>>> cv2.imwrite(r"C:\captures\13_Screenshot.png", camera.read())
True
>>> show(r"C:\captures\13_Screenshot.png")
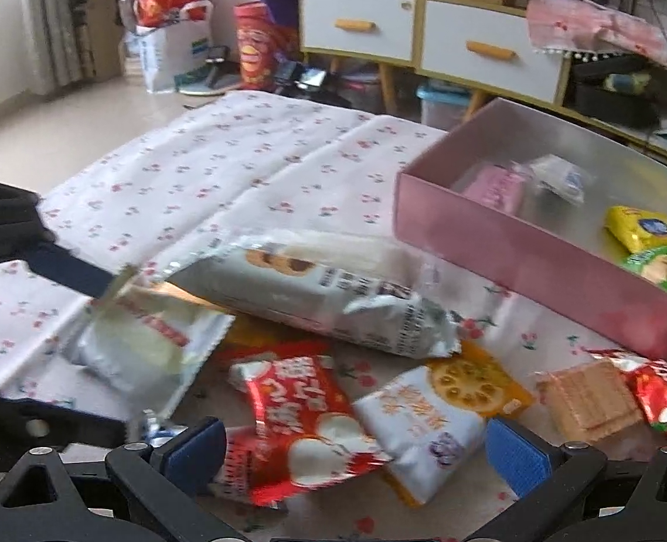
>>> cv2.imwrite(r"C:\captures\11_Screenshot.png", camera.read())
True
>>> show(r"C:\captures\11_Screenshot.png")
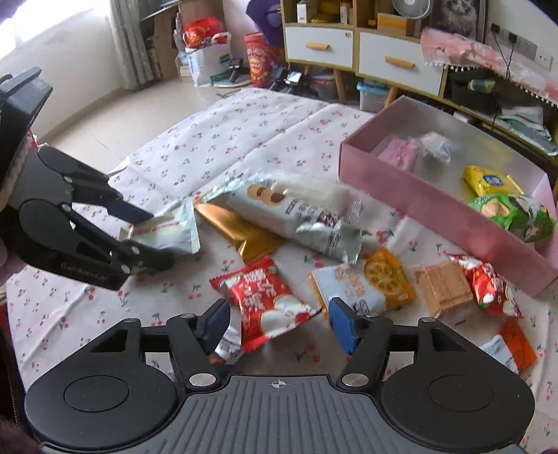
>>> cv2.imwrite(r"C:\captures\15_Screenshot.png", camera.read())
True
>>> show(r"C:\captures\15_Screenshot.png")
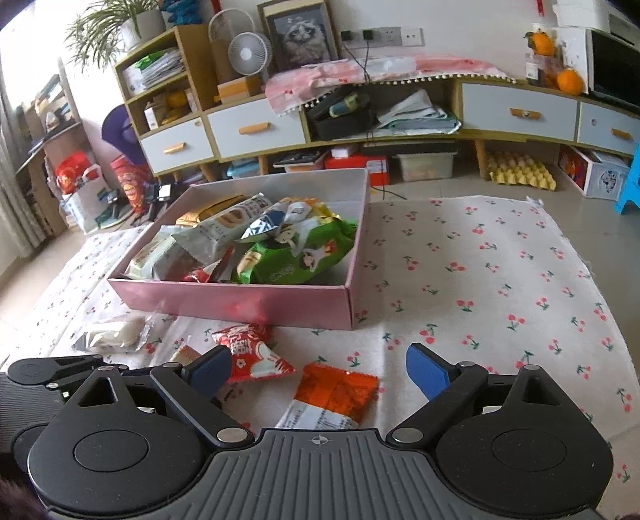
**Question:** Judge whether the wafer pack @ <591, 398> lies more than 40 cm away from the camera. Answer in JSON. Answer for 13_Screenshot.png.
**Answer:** {"answer": false}

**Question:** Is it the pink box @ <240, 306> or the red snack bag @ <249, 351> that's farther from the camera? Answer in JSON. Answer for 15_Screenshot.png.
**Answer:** {"answer": "pink box"}

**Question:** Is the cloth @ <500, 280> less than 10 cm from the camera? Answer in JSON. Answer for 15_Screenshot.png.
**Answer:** {"answer": false}

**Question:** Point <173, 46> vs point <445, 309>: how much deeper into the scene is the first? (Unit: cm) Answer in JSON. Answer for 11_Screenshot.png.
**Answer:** {"answer_cm": 134.5}

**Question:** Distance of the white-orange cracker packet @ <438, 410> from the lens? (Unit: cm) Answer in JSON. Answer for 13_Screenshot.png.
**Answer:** {"answer_cm": 16.3}

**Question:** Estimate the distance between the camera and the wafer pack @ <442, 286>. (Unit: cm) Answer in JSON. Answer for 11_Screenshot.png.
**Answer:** {"answer_cm": 16.4}

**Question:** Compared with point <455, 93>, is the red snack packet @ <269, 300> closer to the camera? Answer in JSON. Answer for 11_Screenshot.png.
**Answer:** {"answer": true}

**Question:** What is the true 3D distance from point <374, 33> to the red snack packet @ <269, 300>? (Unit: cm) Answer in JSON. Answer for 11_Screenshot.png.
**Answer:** {"answer_cm": 110.5}

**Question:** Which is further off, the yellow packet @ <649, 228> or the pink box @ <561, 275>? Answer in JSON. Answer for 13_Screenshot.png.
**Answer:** {"answer": "yellow packet"}

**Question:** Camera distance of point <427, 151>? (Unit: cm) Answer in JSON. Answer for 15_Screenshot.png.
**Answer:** {"answer_cm": 93.9}

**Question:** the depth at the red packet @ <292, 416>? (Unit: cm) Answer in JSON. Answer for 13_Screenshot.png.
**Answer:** {"answer_cm": 15.2}

